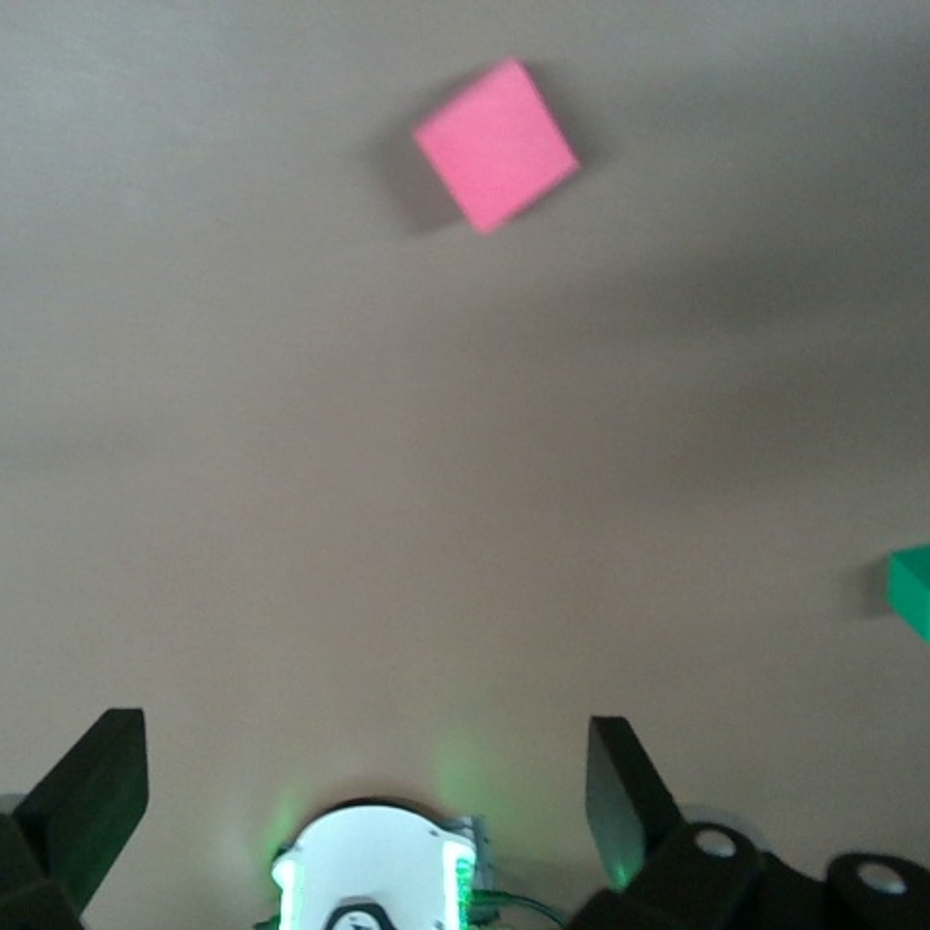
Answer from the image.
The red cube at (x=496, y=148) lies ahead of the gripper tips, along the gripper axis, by 22.5 cm.
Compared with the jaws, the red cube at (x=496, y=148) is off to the right.
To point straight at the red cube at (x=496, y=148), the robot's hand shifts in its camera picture up.
